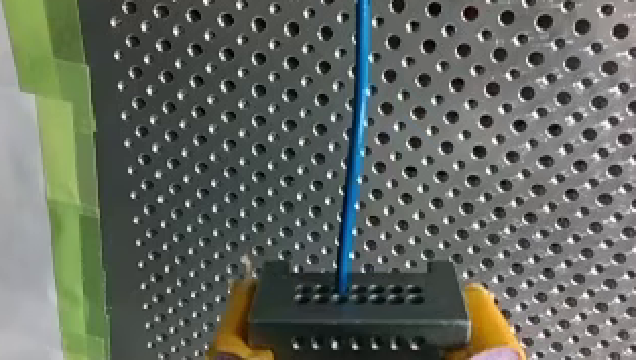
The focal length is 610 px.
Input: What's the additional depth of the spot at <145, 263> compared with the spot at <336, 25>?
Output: 11 cm
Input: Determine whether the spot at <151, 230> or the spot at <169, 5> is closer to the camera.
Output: The spot at <169, 5>
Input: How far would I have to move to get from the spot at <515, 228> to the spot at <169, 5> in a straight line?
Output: 26 cm
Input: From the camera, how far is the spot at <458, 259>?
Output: 42 cm
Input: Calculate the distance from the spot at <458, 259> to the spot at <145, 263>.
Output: 23 cm
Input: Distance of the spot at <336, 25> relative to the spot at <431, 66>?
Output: 6 cm
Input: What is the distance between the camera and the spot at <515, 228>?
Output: 39 cm
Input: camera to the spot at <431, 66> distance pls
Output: 36 cm
